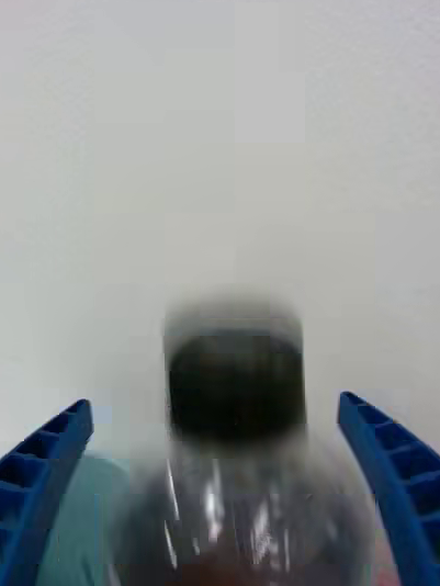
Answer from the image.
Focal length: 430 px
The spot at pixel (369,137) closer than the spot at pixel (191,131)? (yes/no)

Yes.

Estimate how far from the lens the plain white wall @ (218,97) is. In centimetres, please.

19.9 cm.

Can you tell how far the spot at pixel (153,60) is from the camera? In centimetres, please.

20.6 cm.

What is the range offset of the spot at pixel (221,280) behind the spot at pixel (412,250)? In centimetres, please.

4.4 cm.

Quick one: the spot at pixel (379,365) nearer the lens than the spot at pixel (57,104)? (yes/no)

Yes.

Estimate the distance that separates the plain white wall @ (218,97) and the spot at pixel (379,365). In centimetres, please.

14.9 cm.

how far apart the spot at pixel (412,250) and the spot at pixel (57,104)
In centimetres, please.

20.8 cm.

